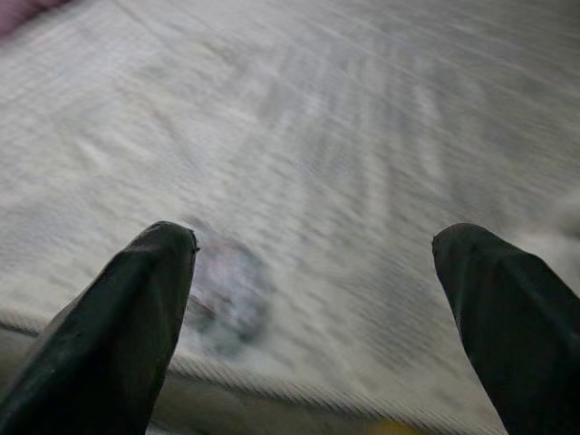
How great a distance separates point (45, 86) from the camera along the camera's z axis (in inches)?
19.05

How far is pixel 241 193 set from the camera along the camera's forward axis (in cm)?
35.5

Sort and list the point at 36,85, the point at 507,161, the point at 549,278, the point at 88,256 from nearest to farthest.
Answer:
the point at 549,278 < the point at 88,256 < the point at 507,161 < the point at 36,85

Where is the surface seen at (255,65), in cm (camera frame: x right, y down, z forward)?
(-5.3, -23.0, 56.0)

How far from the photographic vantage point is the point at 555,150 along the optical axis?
17.71 inches

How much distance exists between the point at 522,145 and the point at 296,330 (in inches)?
15.04

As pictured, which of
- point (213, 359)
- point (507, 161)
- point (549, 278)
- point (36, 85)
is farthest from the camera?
point (36, 85)

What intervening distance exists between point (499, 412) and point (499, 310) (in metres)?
0.021

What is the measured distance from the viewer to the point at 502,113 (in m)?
0.506

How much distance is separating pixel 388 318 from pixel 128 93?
0.427 meters

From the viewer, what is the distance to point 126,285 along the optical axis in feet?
0.212

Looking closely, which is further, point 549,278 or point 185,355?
point 185,355

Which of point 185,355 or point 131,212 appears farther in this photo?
point 131,212

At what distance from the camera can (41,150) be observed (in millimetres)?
388

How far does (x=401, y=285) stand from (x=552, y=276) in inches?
9.04

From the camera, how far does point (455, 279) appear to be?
9.2 centimetres

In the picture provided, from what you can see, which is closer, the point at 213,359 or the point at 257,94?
the point at 213,359

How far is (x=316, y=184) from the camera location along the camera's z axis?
0.372 metres

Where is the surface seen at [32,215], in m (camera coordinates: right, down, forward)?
(-0.227, -0.001, 0.322)

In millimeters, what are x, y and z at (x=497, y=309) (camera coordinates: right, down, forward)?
(42, 19, 74)

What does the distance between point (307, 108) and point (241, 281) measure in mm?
286

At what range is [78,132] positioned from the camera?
413 mm

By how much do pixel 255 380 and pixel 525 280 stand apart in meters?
0.203
